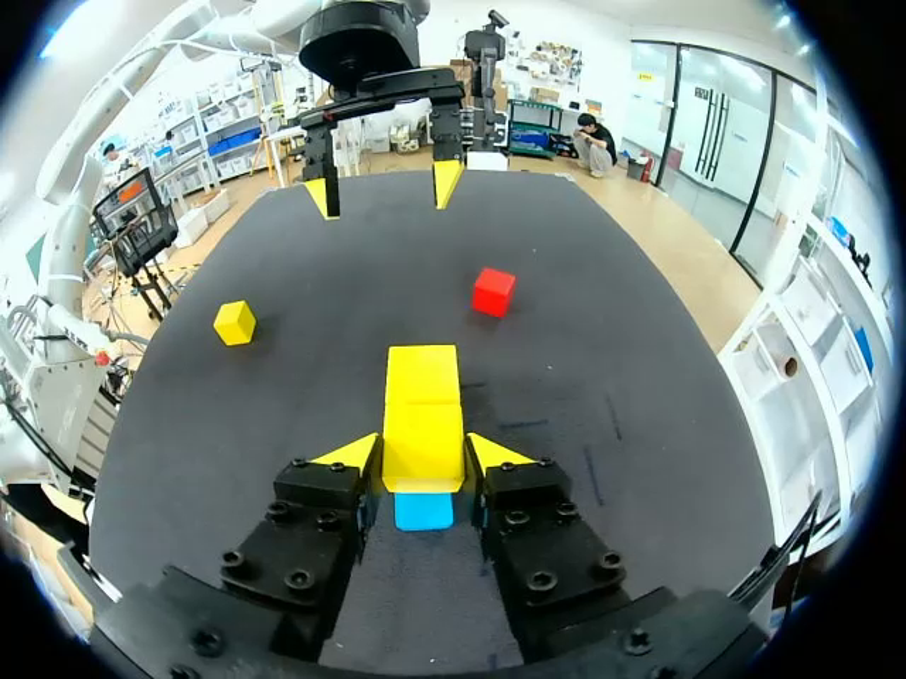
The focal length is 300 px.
**Question:** Dragging the mouse pointer from the yellow cube seen at x=234, y=324 to the red cube seen at x=496, y=286 in this image, which way would it move, right or left?
**Answer:** right

**Question:** From the camera's view, does putting your hand on the right side of the red cube seen at x=496, y=286 and pushing move the red cube seen at x=496, y=286 toward the yellow cube seen at x=234, y=324?
**Answer:** yes

